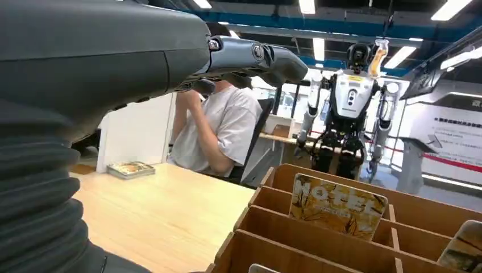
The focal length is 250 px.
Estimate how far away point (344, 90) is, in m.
1.829
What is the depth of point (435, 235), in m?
0.143
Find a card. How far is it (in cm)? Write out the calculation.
Pixel: (337, 205)
Edge pixels: (292, 194), (379, 219)
Size in pixels = √((379 − 292)² + (219 − 194)²) = 91 px
Physical size ≈ 4.7 cm
Depth = focal length × physical size ÷ size in pixels = 250 × 4.7 ÷ 91 = 12.9 cm
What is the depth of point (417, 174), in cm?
284.5
